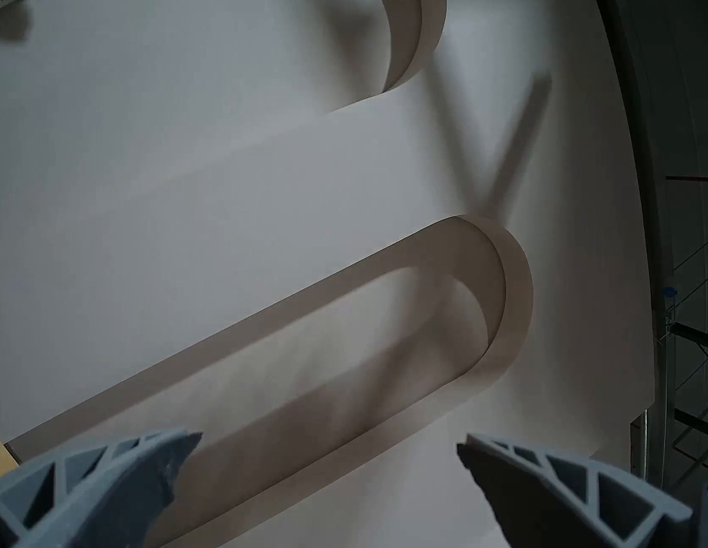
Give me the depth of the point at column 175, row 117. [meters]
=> I'd say 1.361 m.
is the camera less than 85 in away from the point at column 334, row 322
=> Yes
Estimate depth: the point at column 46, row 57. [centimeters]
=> Depth: 117.8 cm.
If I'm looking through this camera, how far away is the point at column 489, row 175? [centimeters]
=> Roughly 164.6 cm from the viewpoint.
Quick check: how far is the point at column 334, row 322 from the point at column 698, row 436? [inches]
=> Around 178.2 in.
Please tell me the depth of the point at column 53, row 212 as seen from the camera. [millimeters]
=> Close to 1250 mm.
